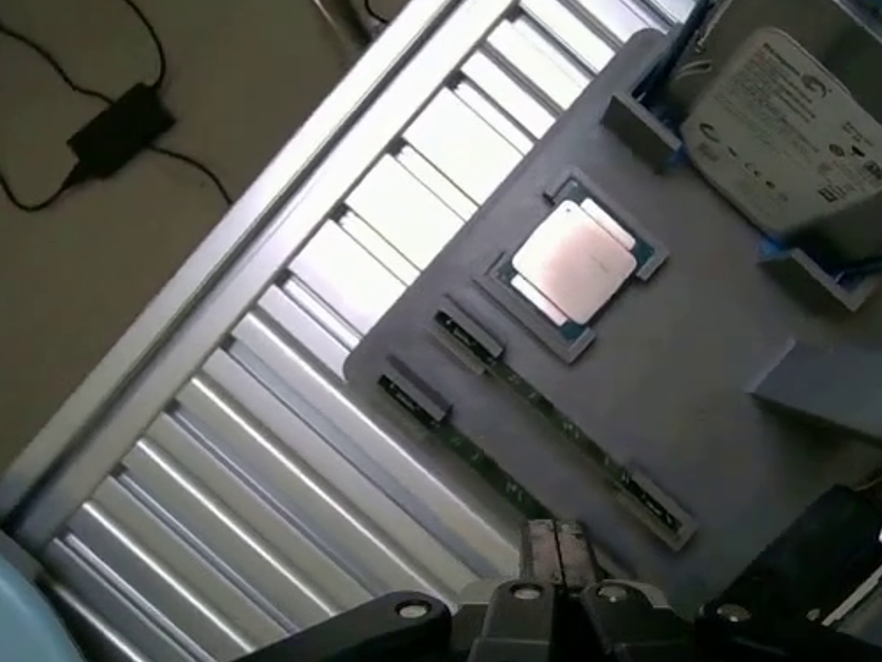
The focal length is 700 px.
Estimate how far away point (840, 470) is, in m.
0.30
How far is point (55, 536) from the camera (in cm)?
32.4
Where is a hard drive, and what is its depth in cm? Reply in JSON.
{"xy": [872, 132], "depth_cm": 18.7}
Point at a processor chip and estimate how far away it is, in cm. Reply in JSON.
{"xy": [574, 261], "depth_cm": 29.1}
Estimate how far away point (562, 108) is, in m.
0.31
